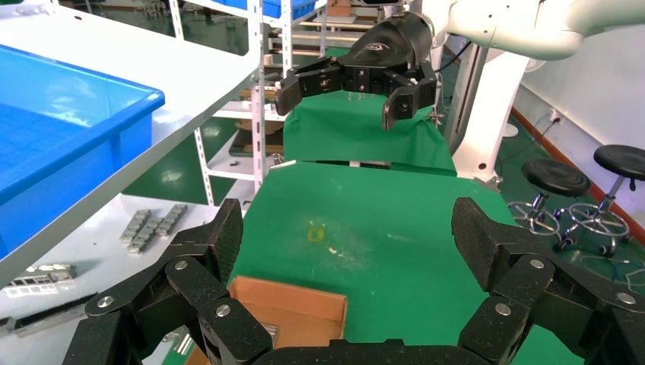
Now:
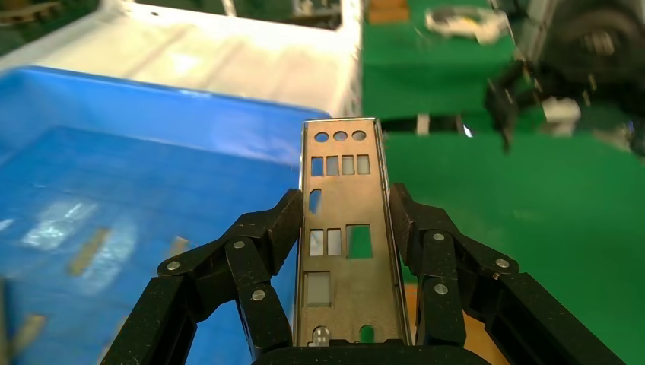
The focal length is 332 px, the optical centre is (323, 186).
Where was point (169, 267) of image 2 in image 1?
on the gripper
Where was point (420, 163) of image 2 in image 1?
[314, 186]
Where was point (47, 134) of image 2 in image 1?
out of view
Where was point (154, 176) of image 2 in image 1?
out of view
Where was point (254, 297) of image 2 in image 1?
on the gripper
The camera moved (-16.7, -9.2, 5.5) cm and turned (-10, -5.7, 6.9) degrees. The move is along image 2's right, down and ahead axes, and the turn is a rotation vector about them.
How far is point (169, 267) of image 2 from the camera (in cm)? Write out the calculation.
Same point in image 1: it moves with the camera, so can't triangulate
Estimated depth ≈ 10.8 cm
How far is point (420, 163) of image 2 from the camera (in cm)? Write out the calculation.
Same point in image 1: (314, 186)
Lens distortion: small
With the camera's turn undone = (314, 186) rotated by (10, 5.7, -6.9) degrees = (344, 127)
Parallax in x = 344 − 420 = -76 px
Pixels from centre = 344 − 323 = 21 px
Depth = (focal length × move right − pixels from centre × move ahead) ÷ parallax = (332 × (-16.7) − 21 × 5.5) ÷ (-76) = (-5544.4 − 115.5) ÷ (-76) = -5659.9 ÷ (-76) = 74.5 cm
